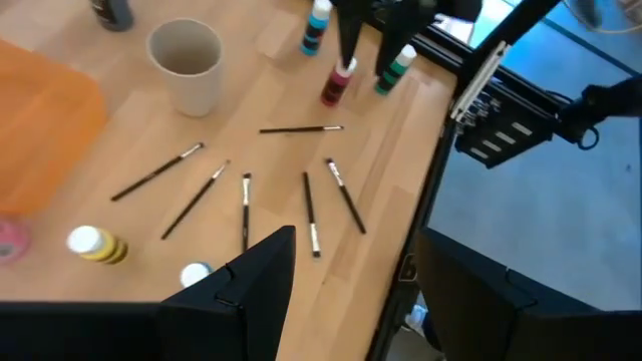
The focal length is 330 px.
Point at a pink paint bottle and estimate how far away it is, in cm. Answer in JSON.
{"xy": [14, 235], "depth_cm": 36.0}
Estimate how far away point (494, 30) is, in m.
0.568
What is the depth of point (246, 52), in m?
0.554
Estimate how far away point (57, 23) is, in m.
0.484
